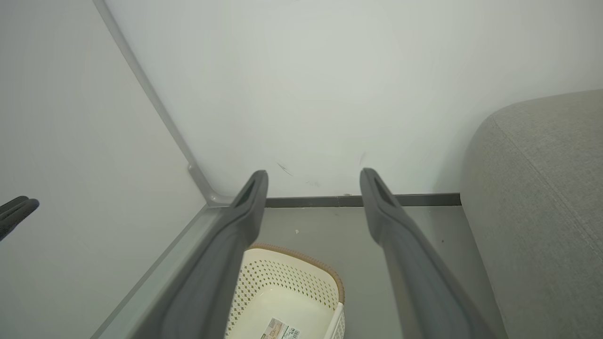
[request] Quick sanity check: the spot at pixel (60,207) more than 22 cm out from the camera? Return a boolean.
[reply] True
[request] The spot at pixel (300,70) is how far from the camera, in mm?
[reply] 530 mm from the camera.
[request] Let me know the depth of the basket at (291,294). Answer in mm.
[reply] About 549 mm.
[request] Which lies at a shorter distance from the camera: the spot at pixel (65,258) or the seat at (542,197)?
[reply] The seat at (542,197) is in front.
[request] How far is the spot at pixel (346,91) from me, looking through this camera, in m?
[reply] Depth: 0.530 m.
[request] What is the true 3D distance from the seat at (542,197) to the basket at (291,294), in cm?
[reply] Looks like 49.6 cm.
